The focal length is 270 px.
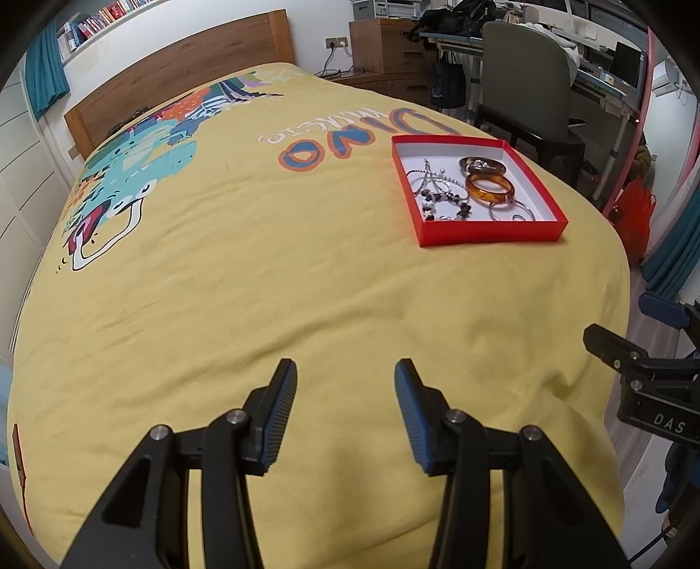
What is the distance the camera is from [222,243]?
0.31 m

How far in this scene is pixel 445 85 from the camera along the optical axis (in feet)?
4.03

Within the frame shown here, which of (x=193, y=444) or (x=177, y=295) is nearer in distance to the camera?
(x=193, y=444)

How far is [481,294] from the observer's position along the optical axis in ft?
0.76

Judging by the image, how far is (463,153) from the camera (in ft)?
1.22

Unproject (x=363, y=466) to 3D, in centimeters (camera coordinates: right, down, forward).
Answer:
(1.2, 12.1, 16.3)

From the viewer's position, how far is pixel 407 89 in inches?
55.70

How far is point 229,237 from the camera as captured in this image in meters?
0.32

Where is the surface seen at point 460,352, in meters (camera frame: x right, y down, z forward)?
(0.092, 0.046, 0.202)

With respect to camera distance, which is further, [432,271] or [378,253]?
[378,253]

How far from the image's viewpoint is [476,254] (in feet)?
0.86

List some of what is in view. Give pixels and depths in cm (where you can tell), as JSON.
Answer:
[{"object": "yellow bedspread", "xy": [218, 263], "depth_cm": 29.3}, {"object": "wooden headboard", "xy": [175, 83]}, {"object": "amber bangle", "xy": [490, 189]}]

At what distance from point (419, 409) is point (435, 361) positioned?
0.424 ft

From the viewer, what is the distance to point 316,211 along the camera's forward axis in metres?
0.32

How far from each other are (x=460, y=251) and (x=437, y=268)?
0.04 metres

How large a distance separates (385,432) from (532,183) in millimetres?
381

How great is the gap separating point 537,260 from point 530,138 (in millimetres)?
864

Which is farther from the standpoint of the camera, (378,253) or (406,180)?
(406,180)
